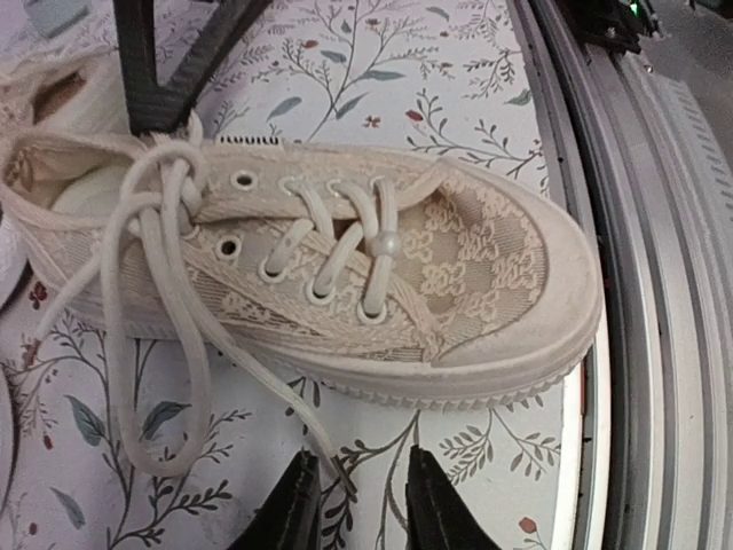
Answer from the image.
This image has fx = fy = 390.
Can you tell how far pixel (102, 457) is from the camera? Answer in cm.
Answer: Roughly 13.6 centimetres.
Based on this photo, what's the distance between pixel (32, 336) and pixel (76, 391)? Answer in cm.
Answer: About 4.9 centimetres, straight-line.
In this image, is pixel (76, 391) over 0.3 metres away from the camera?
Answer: no
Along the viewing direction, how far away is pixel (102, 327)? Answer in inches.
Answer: Approximately 6.1 inches.
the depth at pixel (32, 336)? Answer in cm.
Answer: Its depth is about 16.0 centimetres.
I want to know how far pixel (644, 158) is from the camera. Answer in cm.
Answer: About 20.3 centimetres from the camera.
